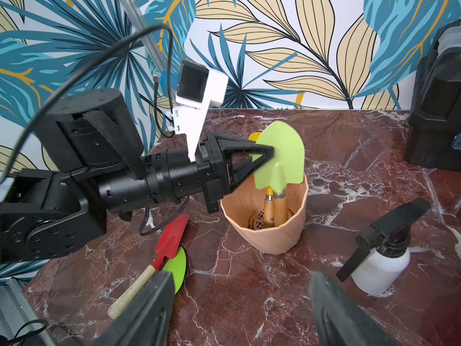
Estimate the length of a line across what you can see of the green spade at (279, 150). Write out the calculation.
Physical size ≈ 11.0 cm
Opposite edges: (277, 193), (282, 122)
Size in pixels = √((282 − 277)² + (193 − 122)²) = 71 px
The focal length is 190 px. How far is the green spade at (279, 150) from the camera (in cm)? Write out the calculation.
Distance from the camera = focal length × physical size ÷ size in pixels = 190 × 11.0 ÷ 71 = 29.4 cm
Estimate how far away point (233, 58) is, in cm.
62.7
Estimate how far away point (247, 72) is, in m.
0.64
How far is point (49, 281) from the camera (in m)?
0.46
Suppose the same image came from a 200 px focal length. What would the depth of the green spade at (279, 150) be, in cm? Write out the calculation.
Distance from the camera = focal length × physical size ÷ size in pixels = 200 × 11.0 ÷ 71 = 31.0 cm
